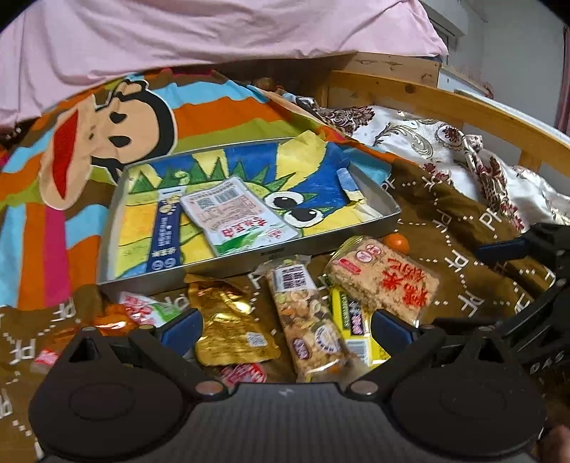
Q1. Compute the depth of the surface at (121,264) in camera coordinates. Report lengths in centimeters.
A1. 26.8 centimeters

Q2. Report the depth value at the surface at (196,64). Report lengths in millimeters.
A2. 527 millimeters

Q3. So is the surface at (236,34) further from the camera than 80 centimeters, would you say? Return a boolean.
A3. False

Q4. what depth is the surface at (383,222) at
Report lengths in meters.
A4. 0.296 meters

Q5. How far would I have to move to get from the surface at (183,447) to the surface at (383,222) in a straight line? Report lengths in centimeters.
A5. 29.8 centimeters

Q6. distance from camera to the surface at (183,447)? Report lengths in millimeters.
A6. 39 millimeters

